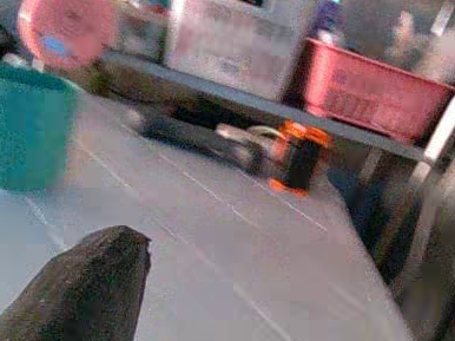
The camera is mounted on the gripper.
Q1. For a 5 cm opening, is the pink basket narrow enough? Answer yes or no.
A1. No

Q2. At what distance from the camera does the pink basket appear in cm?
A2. 87 cm

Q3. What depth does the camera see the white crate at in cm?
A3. 82 cm

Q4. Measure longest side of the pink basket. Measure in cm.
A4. 26 cm

